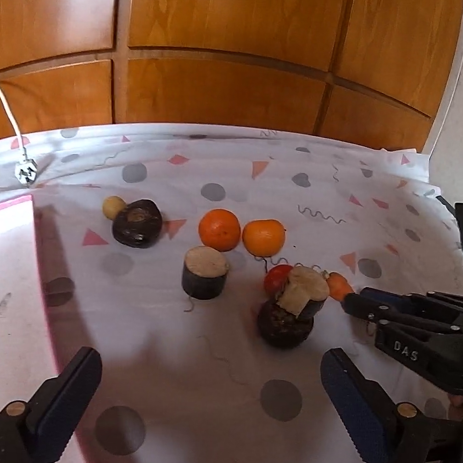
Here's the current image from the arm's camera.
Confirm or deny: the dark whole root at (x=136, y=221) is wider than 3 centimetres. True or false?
true
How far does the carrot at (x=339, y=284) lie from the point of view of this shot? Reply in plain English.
About 24 centimetres from the camera.
